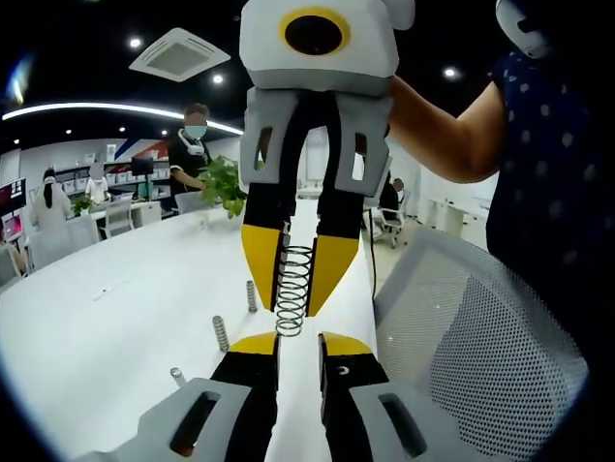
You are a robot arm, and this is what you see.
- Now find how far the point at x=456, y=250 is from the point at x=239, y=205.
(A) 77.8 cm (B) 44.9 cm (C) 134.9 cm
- (A)
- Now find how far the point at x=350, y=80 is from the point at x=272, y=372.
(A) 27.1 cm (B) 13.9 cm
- (B)
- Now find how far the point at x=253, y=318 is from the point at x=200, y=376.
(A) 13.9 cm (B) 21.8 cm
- (A)
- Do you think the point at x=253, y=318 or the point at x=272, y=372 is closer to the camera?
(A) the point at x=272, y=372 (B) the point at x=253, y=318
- (A)
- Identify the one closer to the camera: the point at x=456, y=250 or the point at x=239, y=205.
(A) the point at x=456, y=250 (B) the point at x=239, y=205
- (A)
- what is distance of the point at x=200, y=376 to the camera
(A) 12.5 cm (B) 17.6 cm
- (B)
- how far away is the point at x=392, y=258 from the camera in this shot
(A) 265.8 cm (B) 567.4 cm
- (A)
